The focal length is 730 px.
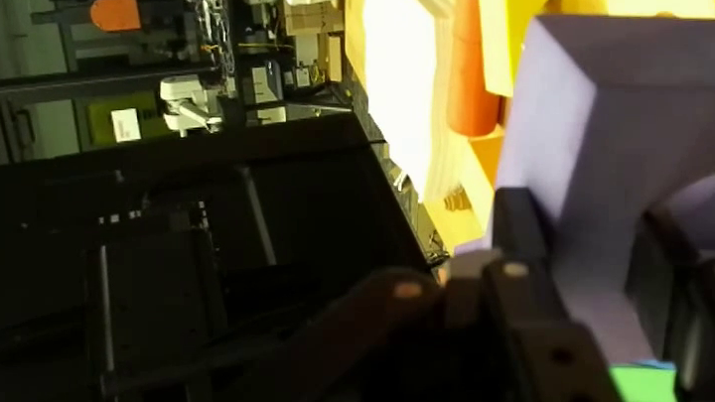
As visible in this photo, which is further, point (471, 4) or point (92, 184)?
point (92, 184)

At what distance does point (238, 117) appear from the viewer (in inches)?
169.78

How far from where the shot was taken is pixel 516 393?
9.0 cm

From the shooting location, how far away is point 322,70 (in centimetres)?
452.6

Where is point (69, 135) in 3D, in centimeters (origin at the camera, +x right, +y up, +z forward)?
(-190.2, 44.6, 513.7)

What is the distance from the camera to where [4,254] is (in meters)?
1.209

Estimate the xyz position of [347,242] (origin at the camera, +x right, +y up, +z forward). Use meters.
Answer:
(-0.015, -0.070, 1.250)

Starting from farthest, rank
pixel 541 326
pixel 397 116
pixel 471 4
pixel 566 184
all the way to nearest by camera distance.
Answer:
pixel 397 116
pixel 471 4
pixel 566 184
pixel 541 326

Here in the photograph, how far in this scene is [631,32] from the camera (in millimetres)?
152

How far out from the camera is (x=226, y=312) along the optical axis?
1.125 m

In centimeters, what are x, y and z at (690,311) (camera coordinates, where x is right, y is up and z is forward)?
(5.9, -2.0, 12.4)

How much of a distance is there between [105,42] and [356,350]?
17.290 ft

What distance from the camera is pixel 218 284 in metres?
1.150

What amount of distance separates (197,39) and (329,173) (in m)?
3.712

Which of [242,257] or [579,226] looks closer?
[579,226]

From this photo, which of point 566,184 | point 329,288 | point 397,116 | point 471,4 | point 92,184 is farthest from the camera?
point 92,184

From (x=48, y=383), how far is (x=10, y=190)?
0.426 m

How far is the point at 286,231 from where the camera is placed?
4.141ft

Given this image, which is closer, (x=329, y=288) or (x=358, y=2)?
(x=358, y=2)

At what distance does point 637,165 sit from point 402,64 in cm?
48.5

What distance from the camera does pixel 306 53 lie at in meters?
4.553

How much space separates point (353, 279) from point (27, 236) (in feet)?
1.707

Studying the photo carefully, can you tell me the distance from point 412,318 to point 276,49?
15.350ft
